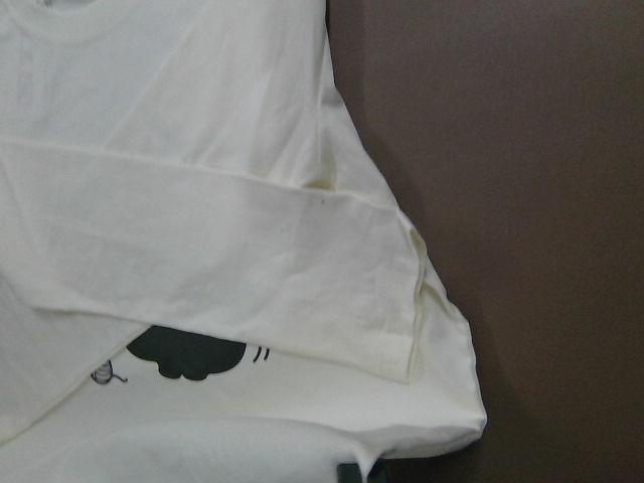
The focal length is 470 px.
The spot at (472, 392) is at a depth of 302 mm.
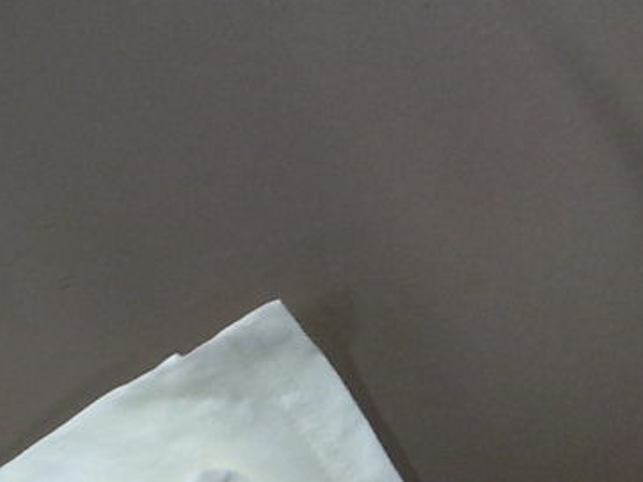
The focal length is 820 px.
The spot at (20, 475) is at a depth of 287 mm.
